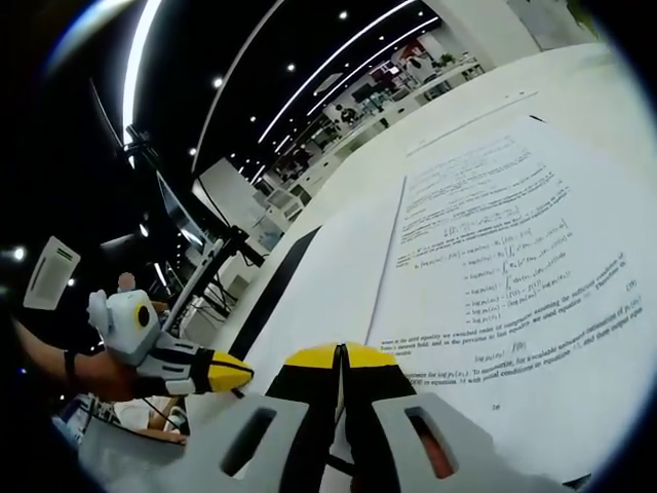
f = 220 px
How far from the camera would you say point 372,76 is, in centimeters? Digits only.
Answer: 358.0
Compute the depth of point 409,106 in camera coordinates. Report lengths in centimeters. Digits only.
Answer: 171.3
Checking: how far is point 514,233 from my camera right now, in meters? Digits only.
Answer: 0.090
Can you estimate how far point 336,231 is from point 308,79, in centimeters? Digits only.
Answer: 534.2
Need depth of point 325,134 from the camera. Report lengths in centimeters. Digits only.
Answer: 500.1
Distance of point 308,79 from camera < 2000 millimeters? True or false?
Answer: False
